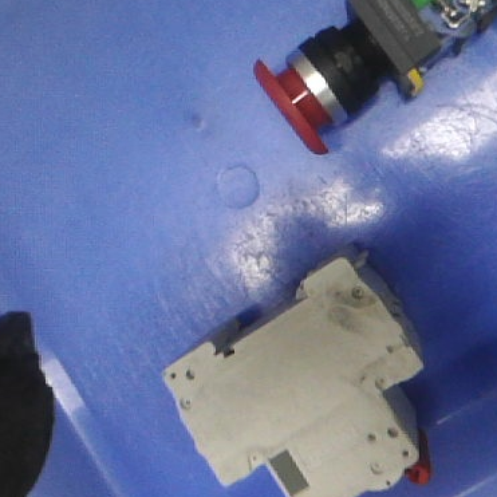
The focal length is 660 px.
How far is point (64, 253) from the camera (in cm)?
25.7
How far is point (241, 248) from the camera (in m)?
0.243
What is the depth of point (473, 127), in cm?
22.9
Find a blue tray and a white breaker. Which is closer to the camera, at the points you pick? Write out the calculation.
Blue tray: at (87, 166), depth ≈ 25.4 cm
White breaker: at (298, 395), depth ≈ 20.8 cm
Compare the depths: 20.8 < 25.4
Answer: white breaker
